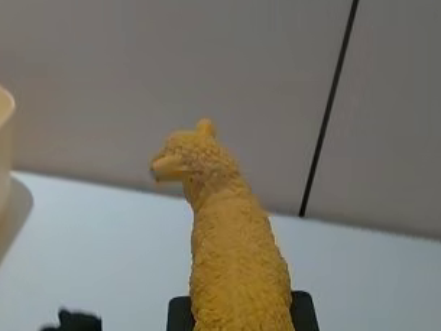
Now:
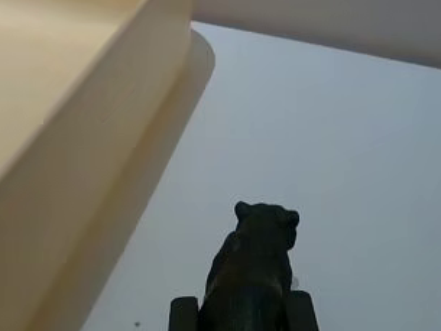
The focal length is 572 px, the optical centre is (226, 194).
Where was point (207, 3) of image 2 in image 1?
[28, 156]
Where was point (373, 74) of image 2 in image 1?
[163, 208]
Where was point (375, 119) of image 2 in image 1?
[162, 242]
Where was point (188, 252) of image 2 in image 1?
out of view
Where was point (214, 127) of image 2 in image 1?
[30, 254]
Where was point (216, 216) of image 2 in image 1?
[28, 322]
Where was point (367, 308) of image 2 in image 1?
out of view
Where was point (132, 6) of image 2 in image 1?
out of view
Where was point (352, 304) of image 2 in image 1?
out of view
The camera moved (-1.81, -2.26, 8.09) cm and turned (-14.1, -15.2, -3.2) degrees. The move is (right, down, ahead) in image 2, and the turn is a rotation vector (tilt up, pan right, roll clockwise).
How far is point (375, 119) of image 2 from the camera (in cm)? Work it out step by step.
Match in image 1: (162, 242)
Lens distortion: small
Corrected for the turn = (162, 242) rotated by (14.1, 15.2, 3.2) degrees = (317, 100)
Shift in x = 317 - 375 = -58 px
Pixels from centre = 317 - 226 = 91 px
Depth = (focal length * move right - pixels from centre * move ahead) / shift = (572 * (-1.81) - 91 * 8.09) / (-58) = (-1035.32 - 736.19) / (-58) = -1771.51 / (-58) = 30.5 cm
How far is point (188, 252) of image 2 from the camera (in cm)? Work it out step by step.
Match in image 1: out of view, so can't triangulate
Depth ≈ 23.0 cm
